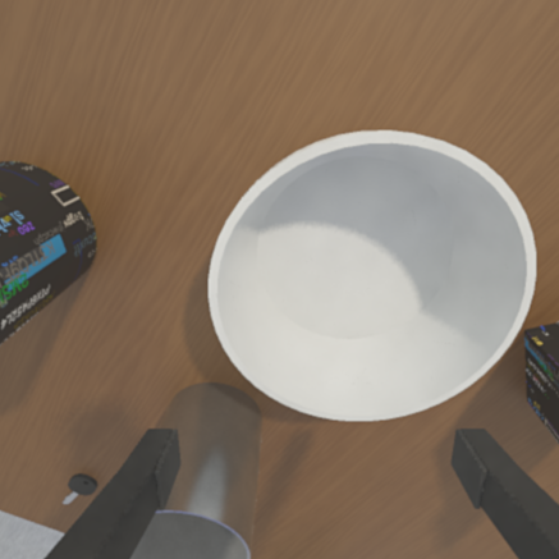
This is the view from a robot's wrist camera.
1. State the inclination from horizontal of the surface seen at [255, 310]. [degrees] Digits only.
71
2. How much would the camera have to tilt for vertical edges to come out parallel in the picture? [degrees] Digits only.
64
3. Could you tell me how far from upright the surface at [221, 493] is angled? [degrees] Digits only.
0
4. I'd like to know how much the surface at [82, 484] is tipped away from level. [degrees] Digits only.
3
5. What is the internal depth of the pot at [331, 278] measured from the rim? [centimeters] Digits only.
5
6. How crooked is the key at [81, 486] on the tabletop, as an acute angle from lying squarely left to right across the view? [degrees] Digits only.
57
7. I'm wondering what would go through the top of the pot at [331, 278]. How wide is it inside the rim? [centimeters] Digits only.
14
